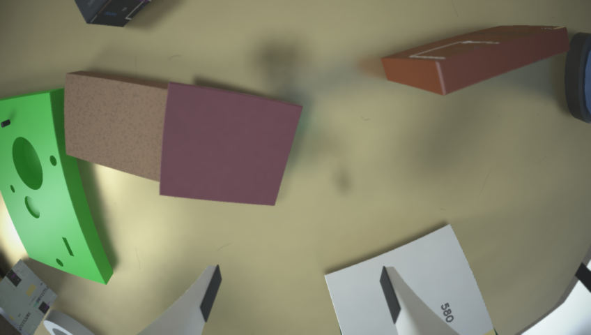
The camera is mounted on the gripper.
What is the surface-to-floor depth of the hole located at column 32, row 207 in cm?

Approx. 0.4 cm.

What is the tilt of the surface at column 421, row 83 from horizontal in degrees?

Approx. 90°.

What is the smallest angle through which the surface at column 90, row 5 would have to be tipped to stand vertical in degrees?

Approx. 90°.

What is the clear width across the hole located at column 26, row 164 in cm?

Approx. 4.5 cm.

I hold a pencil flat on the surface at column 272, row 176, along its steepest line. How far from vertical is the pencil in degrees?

Approx. 75°.

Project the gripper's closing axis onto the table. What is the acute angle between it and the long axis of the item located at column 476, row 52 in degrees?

Approx. 22°.

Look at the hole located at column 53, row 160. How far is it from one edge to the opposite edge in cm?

Approx. 0.8 cm.

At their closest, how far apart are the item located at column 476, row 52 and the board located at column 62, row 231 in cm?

Approx. 20.3 cm.

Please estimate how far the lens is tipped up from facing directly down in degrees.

Approx. 24°.

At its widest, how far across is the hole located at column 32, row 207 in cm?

Approx. 2.2 cm.

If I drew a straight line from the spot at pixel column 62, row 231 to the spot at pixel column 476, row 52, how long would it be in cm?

Approx. 28.8 cm.

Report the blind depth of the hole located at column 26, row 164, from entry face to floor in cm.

Approx. 1.5 cm.

